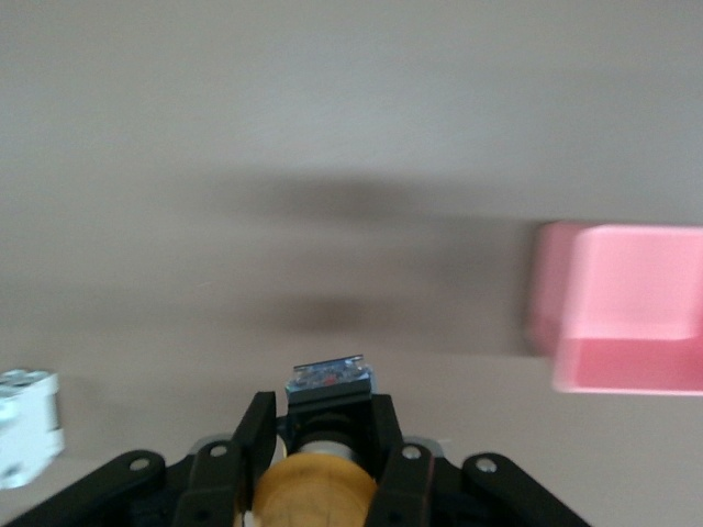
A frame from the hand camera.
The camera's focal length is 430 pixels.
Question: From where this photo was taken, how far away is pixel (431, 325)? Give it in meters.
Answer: approx. 0.335 meters

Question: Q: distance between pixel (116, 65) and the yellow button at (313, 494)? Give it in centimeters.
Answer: approx. 30.7 centimeters

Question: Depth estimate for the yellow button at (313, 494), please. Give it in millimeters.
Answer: approx. 114 millimeters

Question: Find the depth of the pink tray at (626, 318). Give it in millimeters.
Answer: approx. 333 millimeters

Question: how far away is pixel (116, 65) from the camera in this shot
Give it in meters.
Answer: approx. 0.290 meters

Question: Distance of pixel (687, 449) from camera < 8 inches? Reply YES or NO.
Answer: NO

